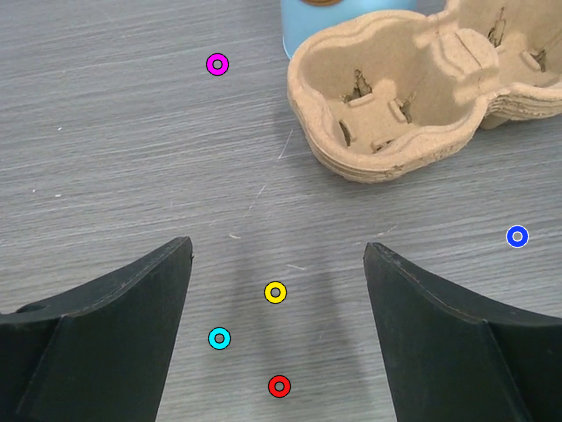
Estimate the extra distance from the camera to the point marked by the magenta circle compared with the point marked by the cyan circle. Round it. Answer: 9 cm
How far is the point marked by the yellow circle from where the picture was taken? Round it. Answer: 22 cm
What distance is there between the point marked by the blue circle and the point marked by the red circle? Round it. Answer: 18 cm
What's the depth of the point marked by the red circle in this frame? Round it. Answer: 20 cm
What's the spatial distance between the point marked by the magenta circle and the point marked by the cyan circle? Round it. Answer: 22 cm
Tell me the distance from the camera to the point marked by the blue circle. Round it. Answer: 22 cm
